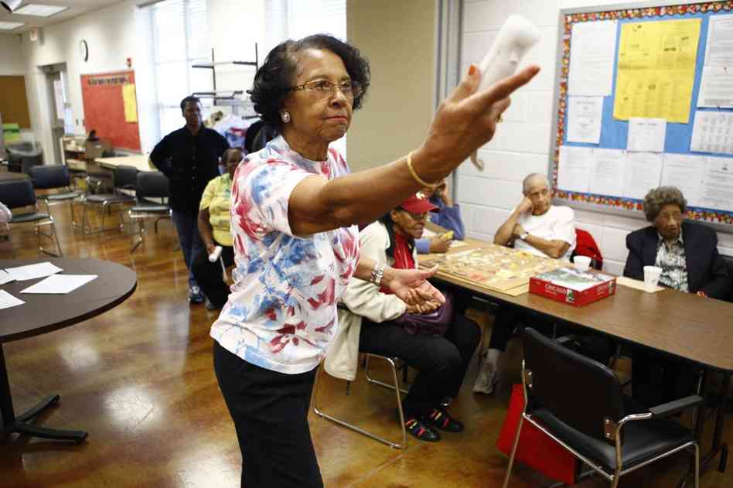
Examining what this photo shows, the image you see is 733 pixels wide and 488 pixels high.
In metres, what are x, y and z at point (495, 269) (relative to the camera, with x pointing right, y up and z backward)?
(0.64, -0.13, -2.76)

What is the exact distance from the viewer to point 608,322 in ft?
7.02

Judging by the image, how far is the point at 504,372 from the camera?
3363 millimetres

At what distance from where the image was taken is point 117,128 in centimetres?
926

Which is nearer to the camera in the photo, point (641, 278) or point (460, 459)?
point (460, 459)

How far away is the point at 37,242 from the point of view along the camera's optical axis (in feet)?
21.3

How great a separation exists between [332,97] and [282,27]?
17.5 feet

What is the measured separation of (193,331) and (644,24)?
351cm

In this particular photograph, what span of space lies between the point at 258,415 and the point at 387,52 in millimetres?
3613

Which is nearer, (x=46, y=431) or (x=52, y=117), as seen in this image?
(x=46, y=431)

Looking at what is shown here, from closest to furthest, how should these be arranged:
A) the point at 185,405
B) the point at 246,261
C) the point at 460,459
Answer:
1. the point at 246,261
2. the point at 460,459
3. the point at 185,405

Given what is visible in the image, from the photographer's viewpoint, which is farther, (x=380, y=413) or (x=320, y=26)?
(x=320, y=26)

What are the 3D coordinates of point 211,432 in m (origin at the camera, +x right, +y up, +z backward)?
(-0.75, -0.92, -2.68)

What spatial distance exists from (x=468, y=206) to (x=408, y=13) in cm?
152

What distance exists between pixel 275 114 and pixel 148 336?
3076mm

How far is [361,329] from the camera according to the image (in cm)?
255

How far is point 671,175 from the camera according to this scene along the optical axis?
129 inches

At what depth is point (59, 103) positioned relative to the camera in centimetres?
1176

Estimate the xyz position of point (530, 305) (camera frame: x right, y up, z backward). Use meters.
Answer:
(0.68, -0.25, -2.30)

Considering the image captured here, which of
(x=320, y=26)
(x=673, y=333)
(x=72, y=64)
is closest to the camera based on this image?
(x=673, y=333)

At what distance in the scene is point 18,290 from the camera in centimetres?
241

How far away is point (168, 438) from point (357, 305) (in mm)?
1144

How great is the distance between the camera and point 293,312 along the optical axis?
46.3 inches
